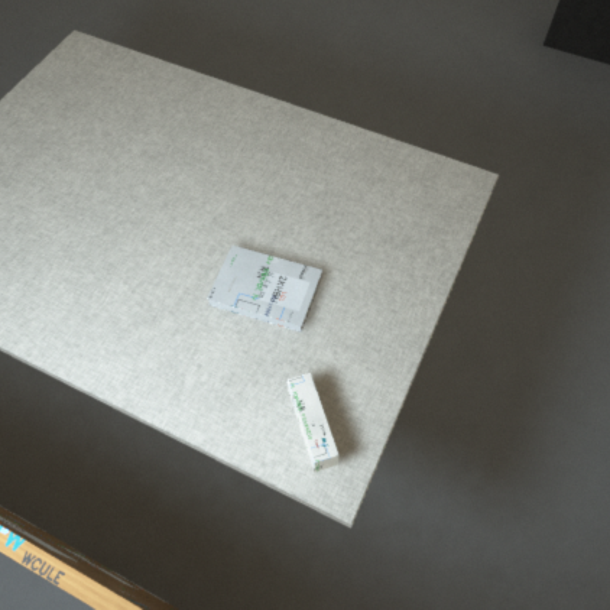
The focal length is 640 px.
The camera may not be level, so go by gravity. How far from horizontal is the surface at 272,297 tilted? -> 0°
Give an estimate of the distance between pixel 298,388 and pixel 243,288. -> 22 centimeters
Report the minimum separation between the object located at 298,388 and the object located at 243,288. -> 10 centimeters
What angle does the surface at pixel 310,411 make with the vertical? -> 90°
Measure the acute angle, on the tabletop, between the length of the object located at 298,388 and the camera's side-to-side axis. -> 72°
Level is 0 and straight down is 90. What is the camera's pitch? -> 61°
